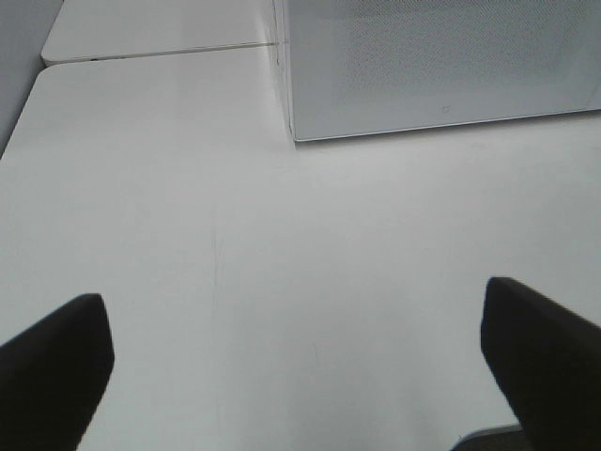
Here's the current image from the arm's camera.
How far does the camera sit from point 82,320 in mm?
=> I'd estimate 106 mm.
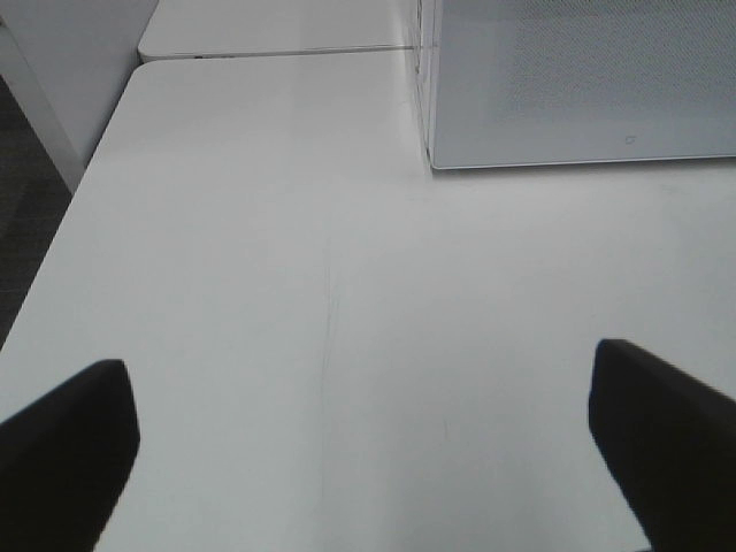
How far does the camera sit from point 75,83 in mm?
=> I'd estimate 624 mm.
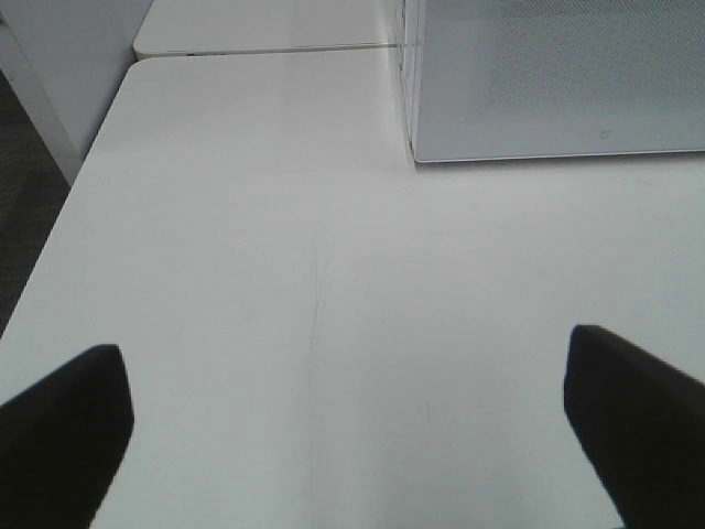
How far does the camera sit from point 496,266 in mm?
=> I'd estimate 457 mm.
